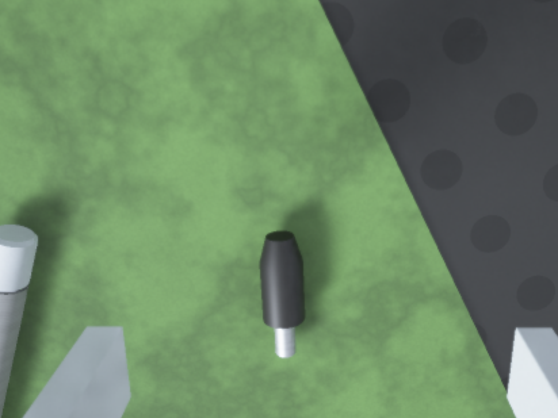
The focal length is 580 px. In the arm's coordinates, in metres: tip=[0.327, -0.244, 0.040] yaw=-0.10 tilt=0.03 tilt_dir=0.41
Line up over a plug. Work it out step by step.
Plug: at (282, 288)
Where the gripper would land: (314, 255)
Error right in the image ≈ -0.008 m
Error up in the image ≈ -0.004 m
Image right, in the arm's axes = (cos(yaw), sin(yaw)) = (cos(-0.10), sin(-0.10)) = (0.995, -0.100)
Image up, in the arm's axes = (-sin(yaw), cos(yaw)) = (0.100, 0.995)
Move = error right × image right + error up × image up = -0.008 × (0.995, -0.100) + (-0.004) × (0.100, 0.995) = (-0.008, -0.003) m
Target = tip + move = (0.327, -0.244) + (-0.008, -0.003) = (0.319, -0.247) m
Length of the move = √((-0.008)² + (-0.003)²) = 0.009 m
Lined up already (within 0.02 m)? 0.009 < 0.02, so yes
